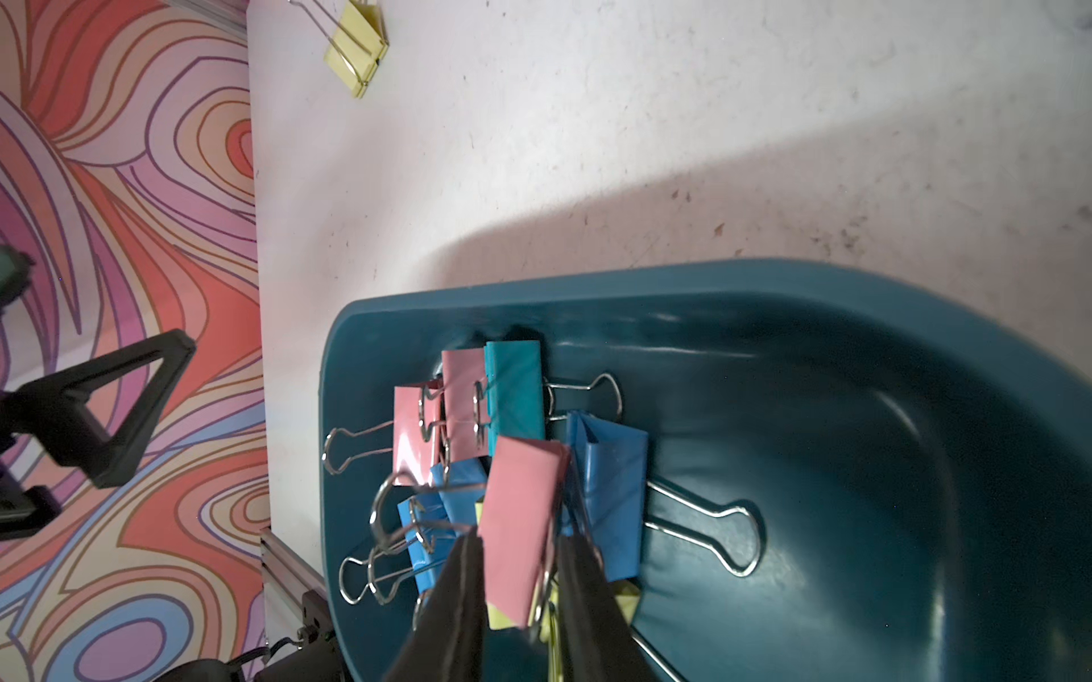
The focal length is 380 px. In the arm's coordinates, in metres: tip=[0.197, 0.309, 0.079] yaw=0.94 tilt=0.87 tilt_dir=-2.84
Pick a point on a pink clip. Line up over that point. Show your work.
Pink clip: at (529, 462)
Where the gripper would land: (650, 489)
Offset right in the image ~ -0.018 m
Offset up in the image ~ 0.014 m
Image right, in the arm's axes = (cos(yaw), sin(yaw)) = (cos(0.94), sin(0.94)) = (0.590, 0.808)
Image up, in the arm's axes = (-sin(yaw), cos(yaw)) = (-0.808, 0.590)
Move = offset right * image right + offset up * image up = -0.018 * (0.590, 0.808) + 0.014 * (-0.808, 0.590) = (-0.022, -0.006) m
Goal = tip + move = (0.197, 0.309) + (-0.022, -0.006) = (0.175, 0.303) m
Distance to move = sqrt((-0.022)**2 + (-0.006)**2) = 0.023 m
Lined up to begin with (within 0.02 m)? 0.023 >= 0.02, so no
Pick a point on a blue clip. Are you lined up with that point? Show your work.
Blue clip: at (513, 358)
Where the gripper would land: (650, 489)
Offset right in the image ~ -0.057 m
Offset up in the image ~ 0.044 m
Image right, in the arm's axes = (cos(yaw), sin(yaw)) = (cos(0.94), sin(0.94)) = (0.590, 0.808)
Image up, in the arm's axes = (-sin(yaw), cos(yaw)) = (-0.808, 0.590)
Move = offset right * image right + offset up * image up = -0.057 * (0.590, 0.808) + 0.044 * (-0.808, 0.590) = (-0.069, -0.020) m
Goal = tip + move = (0.197, 0.309) + (-0.069, -0.020) = (0.128, 0.289) m
Distance to move = sqrt((-0.069)**2 + (-0.020)**2) = 0.072 m
Lined up (within 0.02 m)? 0.072 >= 0.02, so no
